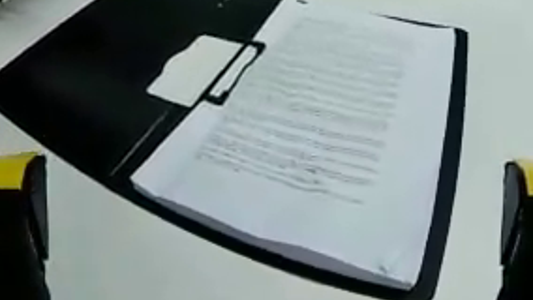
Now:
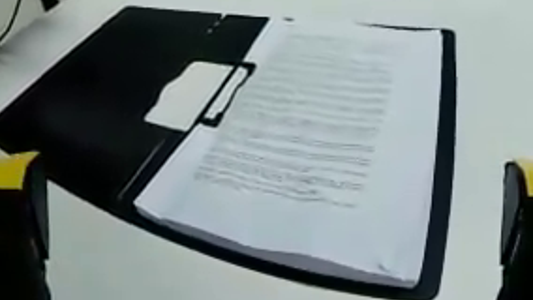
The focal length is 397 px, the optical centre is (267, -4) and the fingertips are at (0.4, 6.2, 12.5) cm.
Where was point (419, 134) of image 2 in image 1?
[427, 132]
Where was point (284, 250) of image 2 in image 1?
[285, 241]
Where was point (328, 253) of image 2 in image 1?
[329, 248]
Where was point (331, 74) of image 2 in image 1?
[341, 62]
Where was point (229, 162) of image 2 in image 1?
[233, 143]
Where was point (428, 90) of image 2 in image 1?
[439, 88]
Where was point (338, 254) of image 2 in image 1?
[339, 250]
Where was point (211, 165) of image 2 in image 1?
[213, 146]
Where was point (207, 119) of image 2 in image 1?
[212, 96]
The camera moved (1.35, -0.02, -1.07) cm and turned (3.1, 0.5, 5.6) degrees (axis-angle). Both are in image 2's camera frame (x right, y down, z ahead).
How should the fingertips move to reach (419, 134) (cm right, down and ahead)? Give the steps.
Same point in image 1: (427, 132)
Lens distortion: too large to triangulate
Depth ~ 29.5 cm
Right of the camera ~ 12.5 cm
Down from the camera ~ 11.3 cm
Offset = (right, down, depth) - fingertips = (12.5, 11.3, 29.5) - (0.4, 6.2, 12.5) = (12.1, 5.1, 17.0) cm
If I closed now, would that point be between the fingertips? no
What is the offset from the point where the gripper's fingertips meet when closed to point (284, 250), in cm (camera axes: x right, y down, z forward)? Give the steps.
Same point in image 1: (285, 241)
Lens distortion: too large to triangulate
Depth ~ 22.1 cm
Right of the camera ~ 1.1 cm
Down from the camera ~ 16.6 cm
Offset = (right, down, depth) - fingertips = (1.1, 16.6, 22.1) - (0.4, 6.2, 12.5) = (0.7, 10.4, 9.6) cm
If I closed now, would that point be between the fingertips? no
